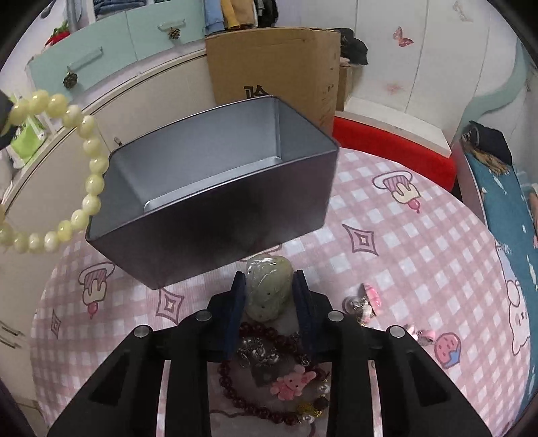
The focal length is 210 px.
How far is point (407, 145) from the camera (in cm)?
82.7
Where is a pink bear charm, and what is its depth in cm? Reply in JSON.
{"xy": [292, 381], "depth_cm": 8.6}
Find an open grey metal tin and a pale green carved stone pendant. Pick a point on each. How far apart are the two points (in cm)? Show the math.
Open grey metal tin: pixel (218, 188), depth ≈ 8.8 cm
Pale green carved stone pendant: pixel (267, 289), depth ≈ 11.3 cm
Difference across the image ≈ 5.6 cm
Depth difference = 11.3 - 8.8 = 2.5 cm
Distance = √(difference across the image² + depth difference²) = √(5.6² + 2.5²) = 6.1 cm
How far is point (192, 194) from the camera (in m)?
0.09
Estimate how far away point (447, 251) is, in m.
0.13
